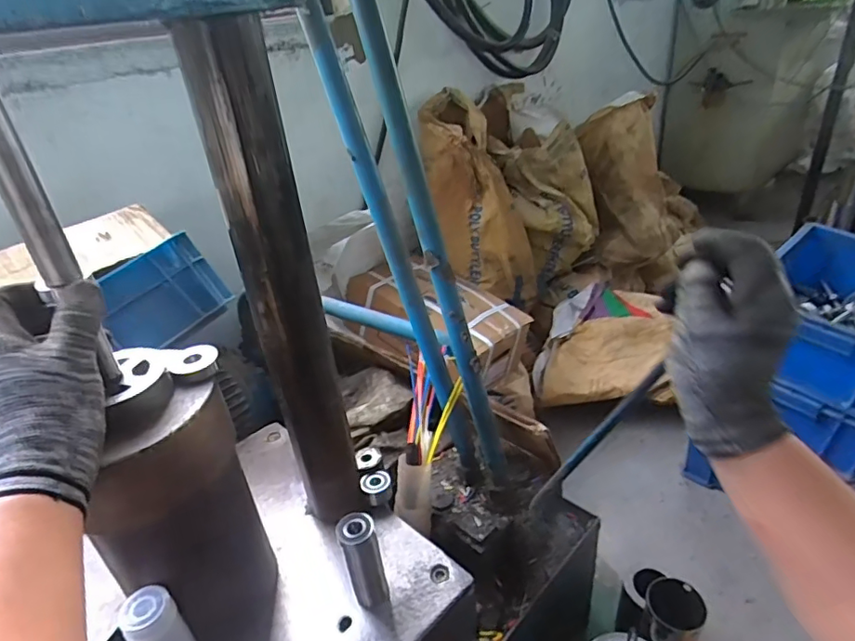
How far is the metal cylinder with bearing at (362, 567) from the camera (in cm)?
52.3
